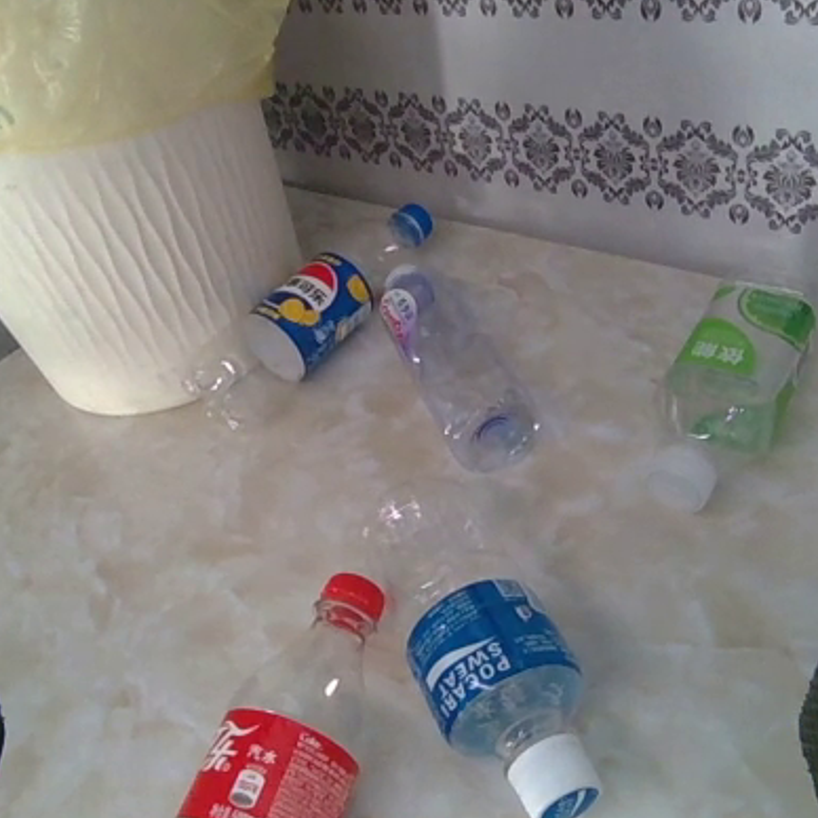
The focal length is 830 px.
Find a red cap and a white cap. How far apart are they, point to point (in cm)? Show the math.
Red cap: pixel (359, 593), depth ≈ 39.1 cm
White cap: pixel (555, 778), depth ≈ 30.4 cm
Gap in the image plane ≈ 9.0 cm
Depth gap = 39.1 − 30.4 = 8.7 cm
Straight-line distance = √(gap in the image plane² + depth gap²) = √(9.0² + 8.7²) = 12.5 cm
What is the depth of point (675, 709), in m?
0.358
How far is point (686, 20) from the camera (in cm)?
49.4
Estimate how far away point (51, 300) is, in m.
0.526
